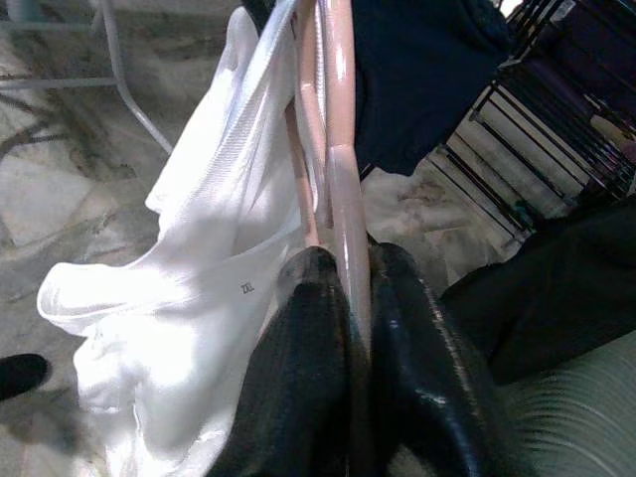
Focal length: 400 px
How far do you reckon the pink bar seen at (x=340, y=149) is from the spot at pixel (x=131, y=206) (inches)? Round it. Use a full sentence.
The pink bar seen at (x=340, y=149) and the spot at pixel (x=131, y=206) sit about 38 in from each other.
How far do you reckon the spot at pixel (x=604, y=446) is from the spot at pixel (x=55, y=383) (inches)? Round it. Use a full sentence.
The spot at pixel (x=604, y=446) and the spot at pixel (x=55, y=383) sit about 35 in from each other.
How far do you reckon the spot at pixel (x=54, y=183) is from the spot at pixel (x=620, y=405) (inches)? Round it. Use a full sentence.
The spot at pixel (x=54, y=183) and the spot at pixel (x=620, y=405) sit about 47 in from each other.
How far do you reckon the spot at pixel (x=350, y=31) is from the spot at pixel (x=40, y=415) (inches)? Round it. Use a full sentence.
The spot at pixel (x=350, y=31) and the spot at pixel (x=40, y=415) sit about 32 in from each other.
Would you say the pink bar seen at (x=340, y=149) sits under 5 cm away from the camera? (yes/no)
No
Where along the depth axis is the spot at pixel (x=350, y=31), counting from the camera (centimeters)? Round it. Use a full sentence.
From the lens, the spot at pixel (x=350, y=31) is about 9 cm away.
